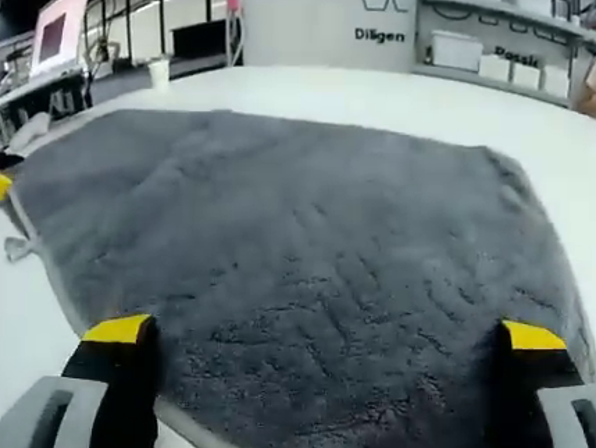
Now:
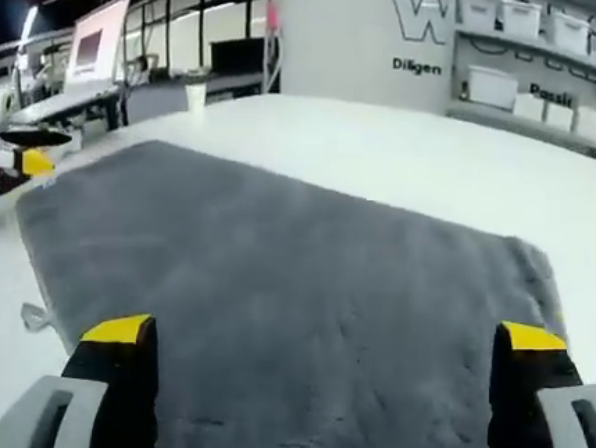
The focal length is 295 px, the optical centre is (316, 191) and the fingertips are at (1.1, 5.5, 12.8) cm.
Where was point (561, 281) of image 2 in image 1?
[535, 179]
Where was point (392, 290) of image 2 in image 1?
[369, 185]
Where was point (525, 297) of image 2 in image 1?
[501, 186]
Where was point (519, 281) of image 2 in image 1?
[493, 176]
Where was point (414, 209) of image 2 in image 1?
[385, 129]
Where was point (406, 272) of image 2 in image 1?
[381, 171]
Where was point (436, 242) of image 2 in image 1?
[409, 151]
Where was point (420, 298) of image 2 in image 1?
[398, 189]
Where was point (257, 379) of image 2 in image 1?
[238, 250]
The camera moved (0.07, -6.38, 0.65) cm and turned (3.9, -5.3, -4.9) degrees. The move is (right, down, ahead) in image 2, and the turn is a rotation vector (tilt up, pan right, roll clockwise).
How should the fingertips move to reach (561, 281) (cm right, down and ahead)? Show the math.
In image 1: (535, 179)
Lens distortion: too large to triangulate
Depth ≈ 20.8 cm
Right of the camera ≈ 24.6 cm
Down from the camera ≈ 9.1 cm
From the fingertips = (right, down, depth) − fingertips = (24.6, 9.1, 20.8) − (1.1, 5.5, 12.8) = (23.5, 3.6, 8.0) cm
Between the fingers? no
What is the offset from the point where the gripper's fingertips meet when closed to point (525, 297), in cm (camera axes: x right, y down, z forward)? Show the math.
In image 1: (501, 186)
Lens distortion: too large to triangulate
Depth ≈ 19.0 cm
Right of the camera ≈ 17.6 cm
Down from the camera ≈ 8.9 cm
From the fingertips = (right, down, depth) − fingertips = (17.6, 8.9, 19.0) − (1.1, 5.5, 12.8) = (16.5, 3.4, 6.2) cm
Between the fingers? no
